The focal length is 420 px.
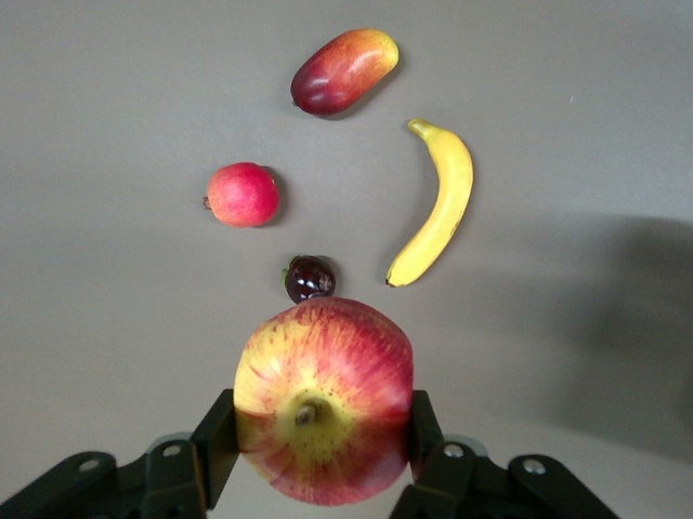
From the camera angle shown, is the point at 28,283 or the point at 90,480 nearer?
the point at 90,480

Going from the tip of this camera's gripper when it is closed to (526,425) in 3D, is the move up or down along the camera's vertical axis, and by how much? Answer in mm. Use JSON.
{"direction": "down", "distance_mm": 140}

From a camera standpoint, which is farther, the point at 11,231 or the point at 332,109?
the point at 11,231

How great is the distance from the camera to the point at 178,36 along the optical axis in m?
0.502

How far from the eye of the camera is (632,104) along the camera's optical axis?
0.443 meters

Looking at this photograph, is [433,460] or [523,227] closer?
[433,460]

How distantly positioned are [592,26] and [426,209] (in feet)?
0.836

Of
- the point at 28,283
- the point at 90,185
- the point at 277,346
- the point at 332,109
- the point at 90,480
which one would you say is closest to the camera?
the point at 90,480

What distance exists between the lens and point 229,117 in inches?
20.08

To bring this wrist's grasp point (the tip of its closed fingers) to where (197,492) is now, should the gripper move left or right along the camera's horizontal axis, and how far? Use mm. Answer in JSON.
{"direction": "left", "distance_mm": 22}

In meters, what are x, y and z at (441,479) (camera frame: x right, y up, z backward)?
(0.022, -0.051, -0.099)

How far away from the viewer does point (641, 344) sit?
482mm

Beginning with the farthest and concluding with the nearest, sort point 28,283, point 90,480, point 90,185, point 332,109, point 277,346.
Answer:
point 28,283 > point 90,185 > point 332,109 > point 277,346 > point 90,480

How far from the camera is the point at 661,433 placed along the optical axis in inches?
19.57

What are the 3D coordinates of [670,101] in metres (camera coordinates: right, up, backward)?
(0.337, 0.171, -0.437)

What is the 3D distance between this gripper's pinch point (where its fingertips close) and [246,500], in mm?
541

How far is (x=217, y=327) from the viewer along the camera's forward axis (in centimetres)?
56.2

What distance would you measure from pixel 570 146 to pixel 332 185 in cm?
26.9

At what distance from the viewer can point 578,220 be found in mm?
470

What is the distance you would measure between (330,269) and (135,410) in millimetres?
371

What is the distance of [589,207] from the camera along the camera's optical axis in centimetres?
46.6

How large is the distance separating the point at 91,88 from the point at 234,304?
0.330 meters

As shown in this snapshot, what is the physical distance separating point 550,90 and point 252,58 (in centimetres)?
34.0

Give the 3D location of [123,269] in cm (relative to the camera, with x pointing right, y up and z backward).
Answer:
(-30.8, -0.8, -56.8)

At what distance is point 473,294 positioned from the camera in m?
0.503

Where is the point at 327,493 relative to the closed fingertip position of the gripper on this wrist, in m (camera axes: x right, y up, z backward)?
(0.003, -0.012, 0.029)

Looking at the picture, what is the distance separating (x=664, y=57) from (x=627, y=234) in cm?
18.4
